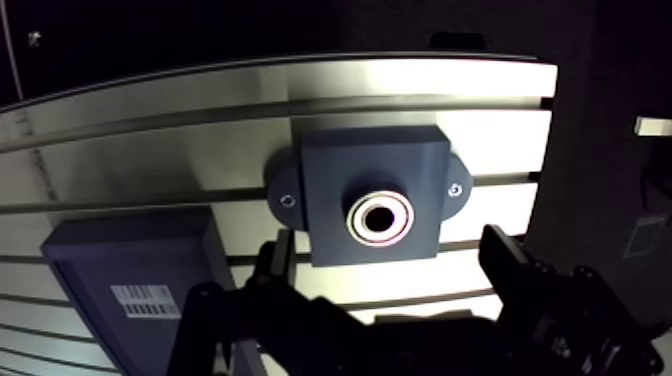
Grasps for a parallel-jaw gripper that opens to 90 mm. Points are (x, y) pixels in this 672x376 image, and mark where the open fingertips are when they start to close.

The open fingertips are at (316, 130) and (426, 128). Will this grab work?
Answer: No

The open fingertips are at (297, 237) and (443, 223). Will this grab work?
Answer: Yes

